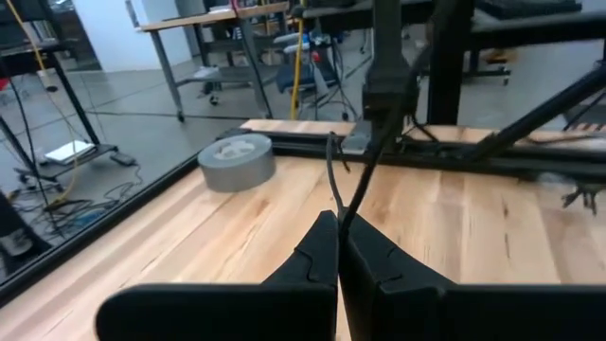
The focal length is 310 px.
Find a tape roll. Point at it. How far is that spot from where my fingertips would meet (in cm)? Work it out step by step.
Where the fingertips would meet: at (333, 227), depth ≈ 11.0 cm
Tape roll: at (237, 162), depth ≈ 54.0 cm
Forward = object depth - fingertip depth = 54.0 - 11.0 = 43.0 cm
Right of the fingertips ≈ -13.0 cm
Down from the fingertips ≈ -3.8 cm
Straight-line distance = √(forward² + right² + down²) = √(43.0² + (-13.0)² + (-3.8)²) = 45.1 cm
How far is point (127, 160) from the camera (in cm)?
259.9
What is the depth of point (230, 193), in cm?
55.0
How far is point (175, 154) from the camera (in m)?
2.589
